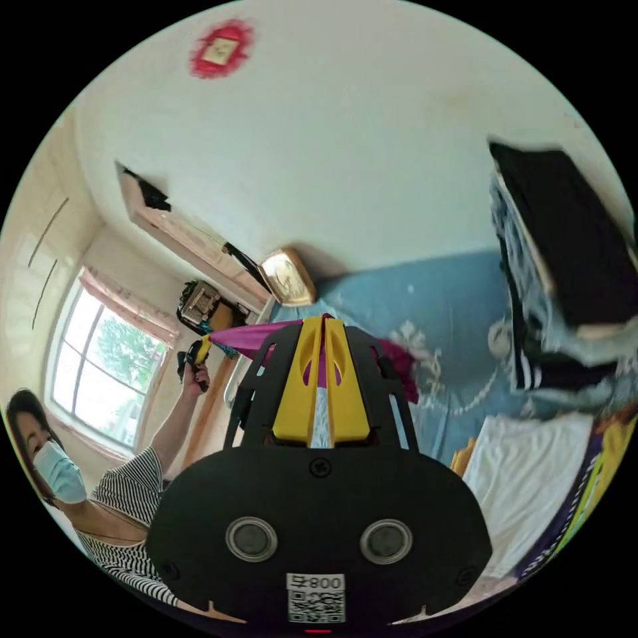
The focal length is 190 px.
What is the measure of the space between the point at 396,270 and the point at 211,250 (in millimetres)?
1722

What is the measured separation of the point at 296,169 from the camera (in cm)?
58.0

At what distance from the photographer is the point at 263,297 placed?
2.291 metres

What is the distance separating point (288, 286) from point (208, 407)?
3177 mm

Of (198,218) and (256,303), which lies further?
(256,303)

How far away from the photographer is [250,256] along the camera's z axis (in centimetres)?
128.3

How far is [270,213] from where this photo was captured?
84.5 centimetres

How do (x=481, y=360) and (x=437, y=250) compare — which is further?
(x=437, y=250)

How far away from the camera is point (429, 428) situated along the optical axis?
0.417m

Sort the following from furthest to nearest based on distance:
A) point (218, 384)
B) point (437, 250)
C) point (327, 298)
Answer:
1. point (218, 384)
2. point (327, 298)
3. point (437, 250)

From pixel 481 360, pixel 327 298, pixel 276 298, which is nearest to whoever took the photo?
pixel 481 360

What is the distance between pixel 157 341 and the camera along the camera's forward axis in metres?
2.493

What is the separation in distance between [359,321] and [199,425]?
3.771 metres

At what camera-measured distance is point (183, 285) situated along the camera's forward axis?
2.710 meters

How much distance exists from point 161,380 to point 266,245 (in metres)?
3.155

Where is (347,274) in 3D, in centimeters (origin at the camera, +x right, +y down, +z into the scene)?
(14.6, -29.3, 102.6)

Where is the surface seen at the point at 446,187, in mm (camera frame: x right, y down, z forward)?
(415, -456, 432)

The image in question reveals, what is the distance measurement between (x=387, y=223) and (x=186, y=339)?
338.7cm

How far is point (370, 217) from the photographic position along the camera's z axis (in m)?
0.672

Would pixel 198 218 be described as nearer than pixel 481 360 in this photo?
No

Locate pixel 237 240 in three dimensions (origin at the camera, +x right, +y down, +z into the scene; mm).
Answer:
(-594, -603, 1171)

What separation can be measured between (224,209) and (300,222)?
519mm

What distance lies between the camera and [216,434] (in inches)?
99.60
